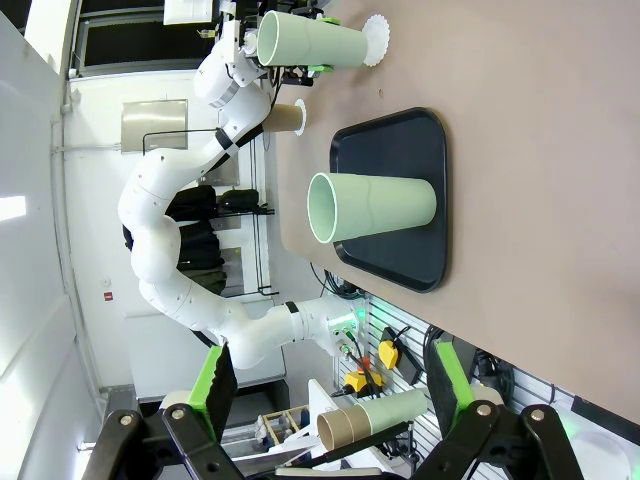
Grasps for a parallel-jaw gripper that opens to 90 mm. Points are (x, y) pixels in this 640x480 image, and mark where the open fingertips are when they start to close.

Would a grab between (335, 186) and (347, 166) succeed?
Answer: No

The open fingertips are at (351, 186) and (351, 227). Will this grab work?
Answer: No

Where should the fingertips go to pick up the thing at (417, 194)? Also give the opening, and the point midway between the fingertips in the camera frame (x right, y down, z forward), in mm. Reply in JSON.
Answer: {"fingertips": [[346, 168], [355, 242]], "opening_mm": 90, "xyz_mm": [35, -53, 432]}

